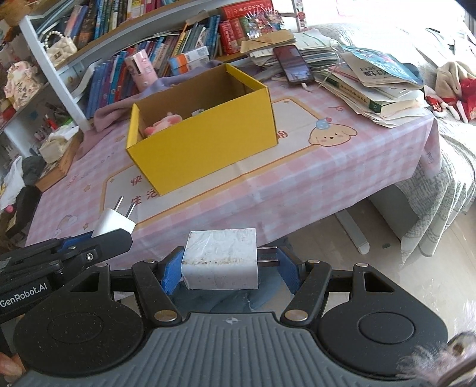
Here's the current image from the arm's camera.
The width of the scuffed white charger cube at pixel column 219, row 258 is 4.2 cm.
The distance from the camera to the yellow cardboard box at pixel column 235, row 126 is 34.3 cm.
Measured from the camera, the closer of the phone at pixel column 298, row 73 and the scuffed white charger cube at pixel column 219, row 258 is the scuffed white charger cube.
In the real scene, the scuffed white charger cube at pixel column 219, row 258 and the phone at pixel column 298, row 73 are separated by 57.6 cm, point to point.
